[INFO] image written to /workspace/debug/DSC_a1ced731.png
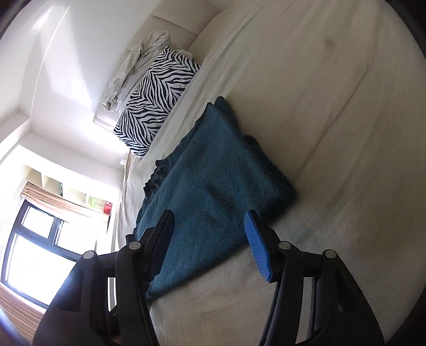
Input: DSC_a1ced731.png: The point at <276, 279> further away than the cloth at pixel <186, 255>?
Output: No.
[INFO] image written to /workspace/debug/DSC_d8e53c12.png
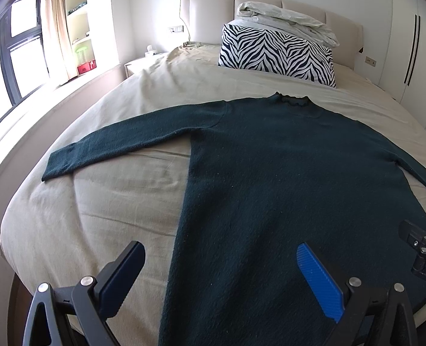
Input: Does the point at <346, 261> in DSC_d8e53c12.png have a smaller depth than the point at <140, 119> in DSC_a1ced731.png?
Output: Yes.
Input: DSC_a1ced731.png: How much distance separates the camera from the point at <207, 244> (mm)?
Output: 177
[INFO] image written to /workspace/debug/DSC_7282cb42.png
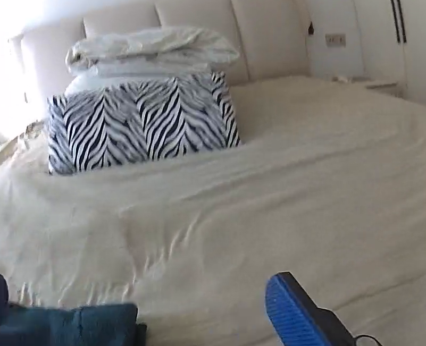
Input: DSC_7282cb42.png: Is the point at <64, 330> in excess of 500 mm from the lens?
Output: No.
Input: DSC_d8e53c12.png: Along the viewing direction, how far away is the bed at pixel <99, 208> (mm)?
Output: 229
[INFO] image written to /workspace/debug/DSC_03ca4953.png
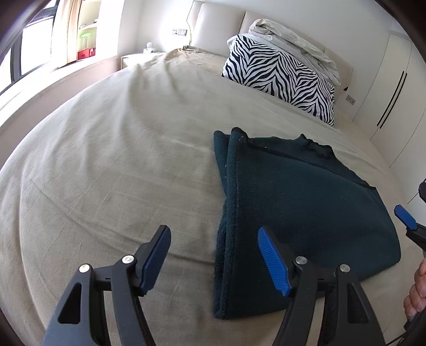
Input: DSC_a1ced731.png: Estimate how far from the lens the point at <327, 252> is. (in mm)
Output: 64
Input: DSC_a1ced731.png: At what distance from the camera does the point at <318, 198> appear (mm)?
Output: 102
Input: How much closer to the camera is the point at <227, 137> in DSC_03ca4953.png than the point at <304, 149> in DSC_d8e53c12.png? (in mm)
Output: 58
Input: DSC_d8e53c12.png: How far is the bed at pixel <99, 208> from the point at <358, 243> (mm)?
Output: 355
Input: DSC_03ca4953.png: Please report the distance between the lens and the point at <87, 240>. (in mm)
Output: 111
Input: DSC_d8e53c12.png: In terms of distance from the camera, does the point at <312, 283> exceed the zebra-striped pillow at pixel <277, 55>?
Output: No.
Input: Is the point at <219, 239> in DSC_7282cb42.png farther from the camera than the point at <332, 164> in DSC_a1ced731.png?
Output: Yes.
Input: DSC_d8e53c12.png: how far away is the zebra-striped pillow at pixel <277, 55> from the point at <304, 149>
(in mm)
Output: 684
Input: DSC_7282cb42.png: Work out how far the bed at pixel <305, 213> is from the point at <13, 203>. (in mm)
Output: 725
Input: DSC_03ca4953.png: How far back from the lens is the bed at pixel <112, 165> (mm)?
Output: 169
